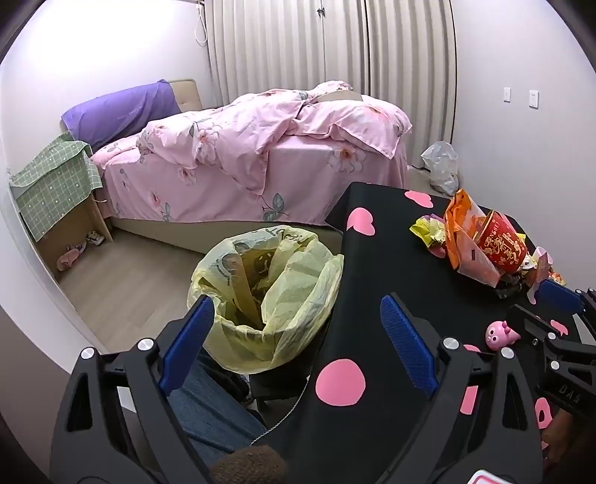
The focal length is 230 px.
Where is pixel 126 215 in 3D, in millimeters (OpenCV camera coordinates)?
(-1077, -143, 1168)

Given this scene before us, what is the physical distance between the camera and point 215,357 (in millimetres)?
265

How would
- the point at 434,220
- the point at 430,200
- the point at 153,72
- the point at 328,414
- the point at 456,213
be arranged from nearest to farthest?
the point at 328,414 → the point at 456,213 → the point at 434,220 → the point at 430,200 → the point at 153,72

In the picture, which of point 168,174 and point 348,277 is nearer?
point 348,277

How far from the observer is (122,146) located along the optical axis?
3.495ft

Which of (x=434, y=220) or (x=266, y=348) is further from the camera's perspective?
(x=434, y=220)

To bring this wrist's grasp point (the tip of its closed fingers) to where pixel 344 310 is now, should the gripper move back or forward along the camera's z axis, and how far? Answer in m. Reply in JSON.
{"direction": "forward", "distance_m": 0.114}

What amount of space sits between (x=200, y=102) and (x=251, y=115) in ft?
6.994

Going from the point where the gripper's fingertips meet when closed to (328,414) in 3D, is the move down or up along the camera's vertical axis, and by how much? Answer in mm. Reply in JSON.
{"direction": "down", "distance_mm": 119}

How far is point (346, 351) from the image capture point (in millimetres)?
205

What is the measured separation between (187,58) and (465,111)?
115.18 inches

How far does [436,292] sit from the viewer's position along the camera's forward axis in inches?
10.36

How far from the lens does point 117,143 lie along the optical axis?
3.619 ft

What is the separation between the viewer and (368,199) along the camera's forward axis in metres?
0.460

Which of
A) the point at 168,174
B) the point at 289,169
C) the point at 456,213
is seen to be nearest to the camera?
the point at 456,213

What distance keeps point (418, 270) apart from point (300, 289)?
0.568 ft

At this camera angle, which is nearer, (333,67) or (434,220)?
(434,220)

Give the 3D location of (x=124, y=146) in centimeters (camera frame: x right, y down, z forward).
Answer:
(-108.8, -58.4, 106.9)

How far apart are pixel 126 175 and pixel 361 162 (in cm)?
117.6

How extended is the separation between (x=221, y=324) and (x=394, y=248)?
0.274 metres

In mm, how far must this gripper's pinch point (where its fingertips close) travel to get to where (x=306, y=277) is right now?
179

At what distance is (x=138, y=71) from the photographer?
1.328m

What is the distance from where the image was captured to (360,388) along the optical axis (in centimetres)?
17.3

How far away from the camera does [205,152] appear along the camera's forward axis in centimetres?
61.1

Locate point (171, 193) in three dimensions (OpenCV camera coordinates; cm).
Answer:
(-54.8, -19.6, 90.2)

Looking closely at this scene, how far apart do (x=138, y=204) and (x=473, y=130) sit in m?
2.397

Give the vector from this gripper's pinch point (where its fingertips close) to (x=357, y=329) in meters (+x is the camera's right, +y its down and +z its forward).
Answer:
(0.067, 0.064, 0.095)
